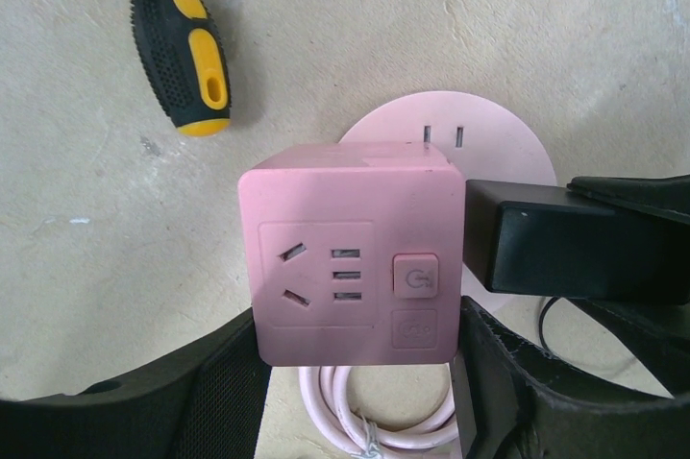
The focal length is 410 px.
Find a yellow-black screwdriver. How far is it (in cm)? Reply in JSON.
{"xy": [184, 58], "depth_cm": 14.9}
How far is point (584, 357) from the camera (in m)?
0.225
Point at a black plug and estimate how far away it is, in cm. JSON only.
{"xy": [582, 240], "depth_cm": 12.7}
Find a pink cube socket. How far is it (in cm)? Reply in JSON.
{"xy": [352, 259], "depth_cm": 10.7}
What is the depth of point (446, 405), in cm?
22.8
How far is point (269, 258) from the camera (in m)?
0.106
